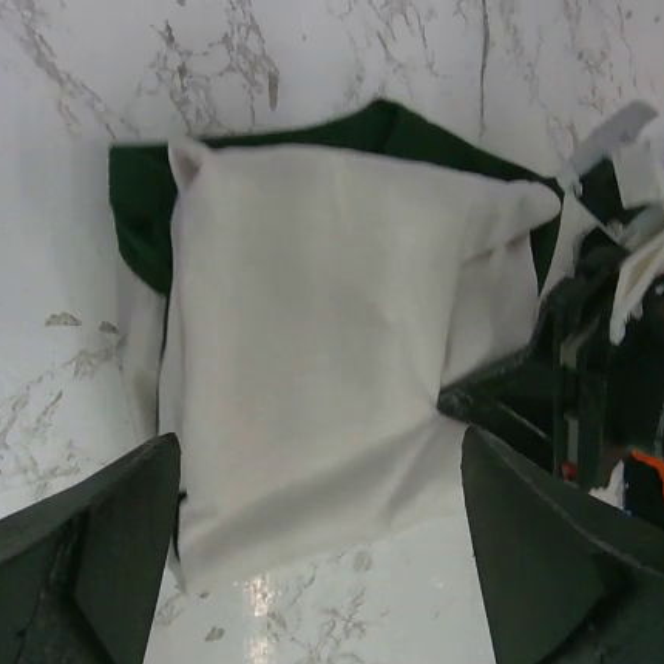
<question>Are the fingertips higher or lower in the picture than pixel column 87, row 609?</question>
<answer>higher</answer>
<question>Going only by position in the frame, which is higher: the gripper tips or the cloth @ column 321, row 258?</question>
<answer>the cloth @ column 321, row 258</answer>
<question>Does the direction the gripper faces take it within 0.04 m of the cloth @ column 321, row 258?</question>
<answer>no</answer>
